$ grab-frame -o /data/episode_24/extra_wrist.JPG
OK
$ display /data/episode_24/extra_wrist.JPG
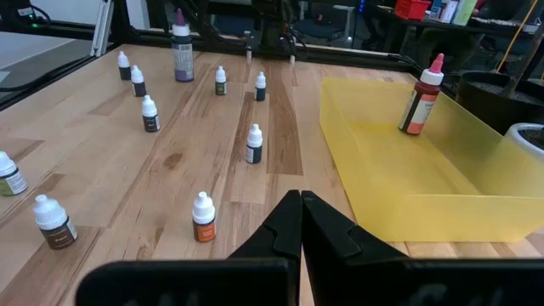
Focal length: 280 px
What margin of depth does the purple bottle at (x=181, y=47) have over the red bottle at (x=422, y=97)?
8.2 centimetres
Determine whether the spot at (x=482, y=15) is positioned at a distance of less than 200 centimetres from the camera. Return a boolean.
False
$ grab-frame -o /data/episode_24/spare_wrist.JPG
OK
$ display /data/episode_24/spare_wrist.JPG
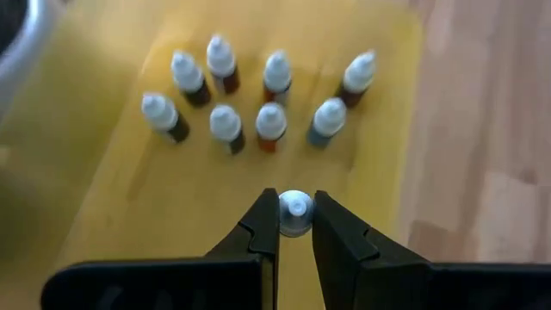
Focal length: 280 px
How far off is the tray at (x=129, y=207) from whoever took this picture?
18.6 centimetres
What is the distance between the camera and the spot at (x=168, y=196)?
18.9 centimetres
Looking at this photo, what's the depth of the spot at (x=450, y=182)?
19.5 centimetres
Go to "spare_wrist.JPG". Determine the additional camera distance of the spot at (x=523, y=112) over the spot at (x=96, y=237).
3.1 centimetres
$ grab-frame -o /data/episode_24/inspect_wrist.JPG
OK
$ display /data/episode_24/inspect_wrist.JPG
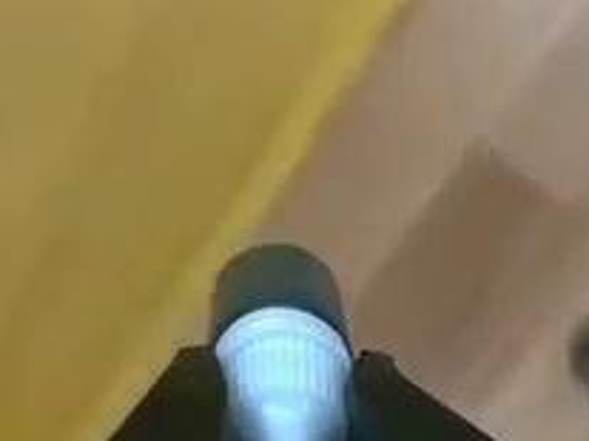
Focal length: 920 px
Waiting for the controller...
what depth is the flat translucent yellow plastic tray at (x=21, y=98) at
24.9 centimetres
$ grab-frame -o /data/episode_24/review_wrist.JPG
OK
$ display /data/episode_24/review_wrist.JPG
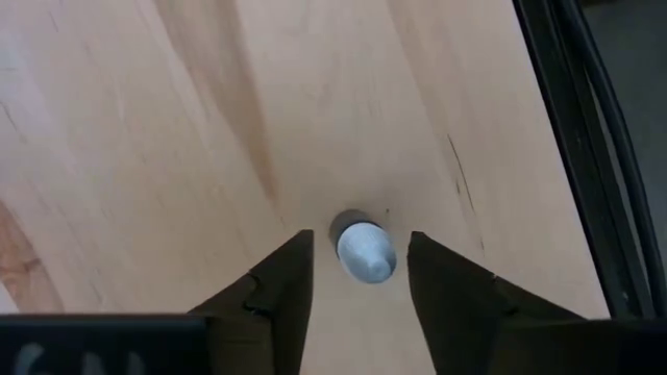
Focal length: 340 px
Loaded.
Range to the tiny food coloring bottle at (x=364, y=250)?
10.3 centimetres
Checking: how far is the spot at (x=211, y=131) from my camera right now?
13.7 centimetres
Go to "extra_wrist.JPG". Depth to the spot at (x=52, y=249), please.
22.1 centimetres
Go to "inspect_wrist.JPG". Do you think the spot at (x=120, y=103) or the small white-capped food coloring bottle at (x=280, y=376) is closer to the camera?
The small white-capped food coloring bottle at (x=280, y=376)
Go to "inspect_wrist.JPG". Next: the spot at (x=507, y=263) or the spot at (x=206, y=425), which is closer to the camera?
The spot at (x=206, y=425)
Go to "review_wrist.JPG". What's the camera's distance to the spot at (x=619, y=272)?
17.0 centimetres
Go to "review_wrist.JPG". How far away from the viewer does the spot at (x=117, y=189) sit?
13.4 centimetres
